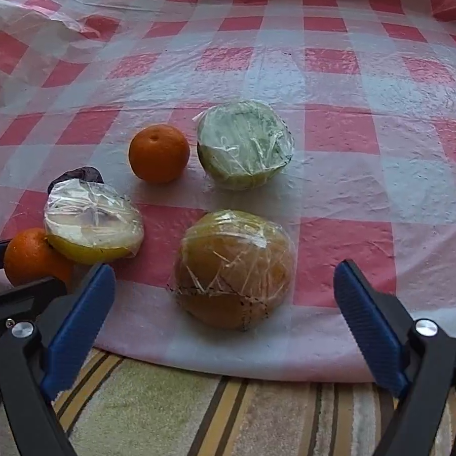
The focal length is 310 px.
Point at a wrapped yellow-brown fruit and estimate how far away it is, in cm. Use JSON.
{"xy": [231, 270], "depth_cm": 13.4}
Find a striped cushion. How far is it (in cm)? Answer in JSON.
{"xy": [201, 432], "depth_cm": 10.0}
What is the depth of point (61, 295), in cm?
14.3
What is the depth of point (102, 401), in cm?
11.1
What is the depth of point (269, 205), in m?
0.191
